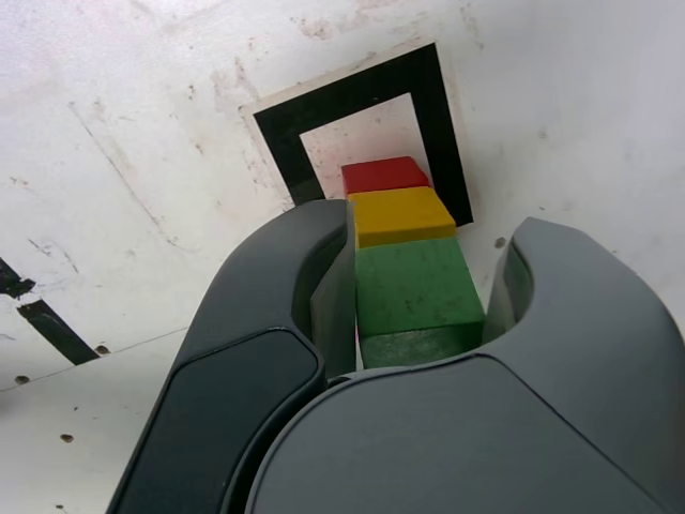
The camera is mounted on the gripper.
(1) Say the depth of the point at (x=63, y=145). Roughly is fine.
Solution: The point at (x=63, y=145) sits about 21 centimetres away.
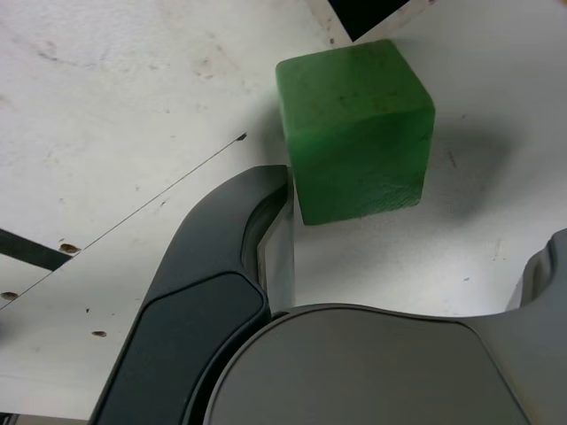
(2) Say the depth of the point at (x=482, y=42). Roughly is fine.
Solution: The point at (x=482, y=42) sits about 12 centimetres away.
